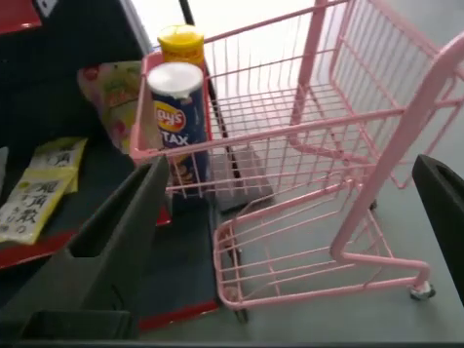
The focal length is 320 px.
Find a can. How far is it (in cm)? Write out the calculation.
Location: (180, 38)
Opposite edges: (160, 45), (203, 45)
Span in the image = 203 - 160 = 43 px
Physical span: about 6.3 cm
Distance from the camera = focal length * physical span / span in the image = 320 * 6.3 / 43 = 46.9 cm
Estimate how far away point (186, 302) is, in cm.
94.0
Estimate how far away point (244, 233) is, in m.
1.182
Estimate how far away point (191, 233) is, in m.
1.072
